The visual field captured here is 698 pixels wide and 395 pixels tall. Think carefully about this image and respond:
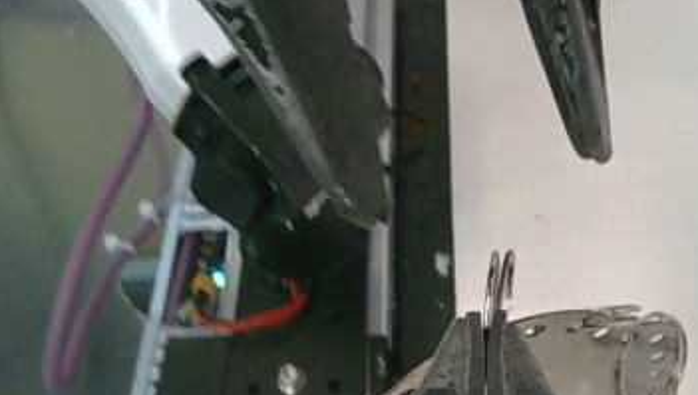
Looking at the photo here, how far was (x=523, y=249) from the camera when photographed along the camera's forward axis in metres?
0.476

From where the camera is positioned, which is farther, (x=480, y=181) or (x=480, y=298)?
(x=480, y=181)

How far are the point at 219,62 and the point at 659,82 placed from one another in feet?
1.016

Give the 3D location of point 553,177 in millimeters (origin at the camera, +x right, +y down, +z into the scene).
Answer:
(124, -12, 506)

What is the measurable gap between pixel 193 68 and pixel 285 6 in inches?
9.14

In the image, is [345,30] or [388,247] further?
[388,247]

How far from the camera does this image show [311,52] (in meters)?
0.145

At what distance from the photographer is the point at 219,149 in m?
0.378

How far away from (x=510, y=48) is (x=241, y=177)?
0.274m

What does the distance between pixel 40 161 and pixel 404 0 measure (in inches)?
10.50

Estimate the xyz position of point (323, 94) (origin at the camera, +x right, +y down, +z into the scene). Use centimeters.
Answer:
(-0.4, -1.7, 14.5)

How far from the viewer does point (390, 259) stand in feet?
1.587

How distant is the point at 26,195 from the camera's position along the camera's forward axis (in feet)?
1.809

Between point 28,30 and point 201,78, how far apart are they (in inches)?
13.43

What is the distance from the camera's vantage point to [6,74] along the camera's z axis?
2.059 feet

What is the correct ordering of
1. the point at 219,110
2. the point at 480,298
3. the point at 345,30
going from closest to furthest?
the point at 345,30, the point at 219,110, the point at 480,298

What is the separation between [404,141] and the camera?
545 millimetres

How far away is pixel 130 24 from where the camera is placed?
375 millimetres

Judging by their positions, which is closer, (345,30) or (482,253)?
(345,30)

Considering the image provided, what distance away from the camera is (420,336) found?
0.456 metres

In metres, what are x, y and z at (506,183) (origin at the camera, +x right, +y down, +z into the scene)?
(0.095, -0.008, 0.508)

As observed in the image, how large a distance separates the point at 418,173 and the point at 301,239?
0.118 m

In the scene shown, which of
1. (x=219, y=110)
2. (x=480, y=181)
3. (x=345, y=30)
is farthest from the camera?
(x=480, y=181)
